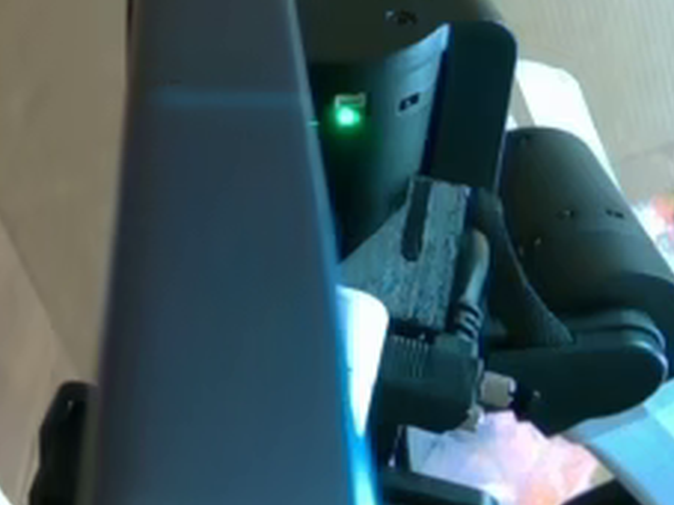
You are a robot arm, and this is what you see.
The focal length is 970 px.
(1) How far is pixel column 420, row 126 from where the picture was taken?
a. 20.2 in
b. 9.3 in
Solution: b.
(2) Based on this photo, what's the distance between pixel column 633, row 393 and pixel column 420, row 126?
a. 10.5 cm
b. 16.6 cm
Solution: a.
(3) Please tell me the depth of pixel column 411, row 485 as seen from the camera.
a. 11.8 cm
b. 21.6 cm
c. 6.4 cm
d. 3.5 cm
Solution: b.
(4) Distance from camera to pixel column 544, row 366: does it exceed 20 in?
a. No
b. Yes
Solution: a.
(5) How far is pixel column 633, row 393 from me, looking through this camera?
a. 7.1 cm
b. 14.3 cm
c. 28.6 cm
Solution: c.
